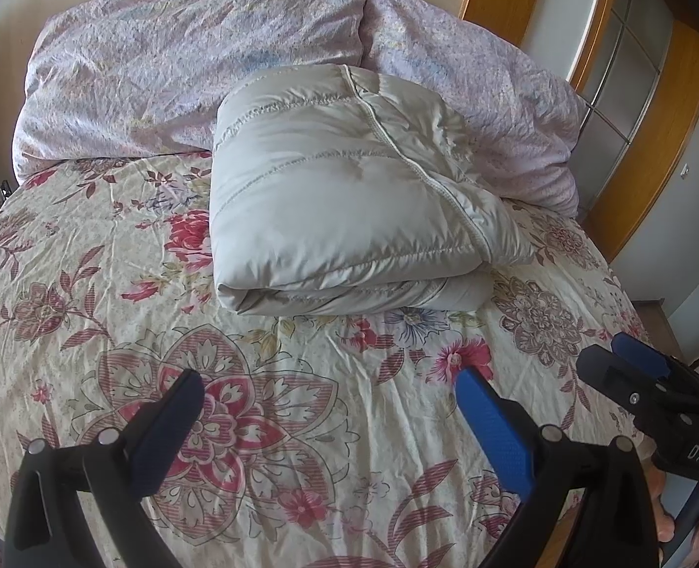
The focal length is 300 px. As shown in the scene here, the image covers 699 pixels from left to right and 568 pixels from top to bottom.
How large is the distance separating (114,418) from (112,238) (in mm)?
193

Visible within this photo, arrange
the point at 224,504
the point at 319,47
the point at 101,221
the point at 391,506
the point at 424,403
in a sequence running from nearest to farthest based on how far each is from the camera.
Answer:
the point at 224,504 < the point at 391,506 < the point at 424,403 < the point at 101,221 < the point at 319,47

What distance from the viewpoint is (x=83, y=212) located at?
0.833ft

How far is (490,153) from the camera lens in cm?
45.9

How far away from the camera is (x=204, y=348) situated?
20.4 cm

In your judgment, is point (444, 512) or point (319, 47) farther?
point (319, 47)

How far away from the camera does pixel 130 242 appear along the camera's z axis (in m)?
0.248

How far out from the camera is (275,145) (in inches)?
8.49

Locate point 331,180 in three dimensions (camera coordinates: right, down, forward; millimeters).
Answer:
(-12, -71, 200)

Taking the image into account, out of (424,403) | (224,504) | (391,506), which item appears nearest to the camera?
(224,504)

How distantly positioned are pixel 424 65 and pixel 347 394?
1.519 ft

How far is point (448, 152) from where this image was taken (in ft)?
0.940

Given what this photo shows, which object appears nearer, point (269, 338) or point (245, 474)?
point (245, 474)

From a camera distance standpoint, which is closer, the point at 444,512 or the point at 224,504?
the point at 224,504

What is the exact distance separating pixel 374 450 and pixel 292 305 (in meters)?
0.119

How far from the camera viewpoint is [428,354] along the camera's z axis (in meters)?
0.247

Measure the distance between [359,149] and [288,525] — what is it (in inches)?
10.72

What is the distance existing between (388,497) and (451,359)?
0.424ft

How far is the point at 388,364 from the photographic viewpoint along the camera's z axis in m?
0.233

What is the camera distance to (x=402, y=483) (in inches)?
6.76

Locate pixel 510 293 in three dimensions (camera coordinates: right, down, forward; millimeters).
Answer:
(196, 11, 332)

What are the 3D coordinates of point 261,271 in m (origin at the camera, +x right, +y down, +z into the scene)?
(-0.055, -0.008, 0.185)

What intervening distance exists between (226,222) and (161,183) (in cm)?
21.0
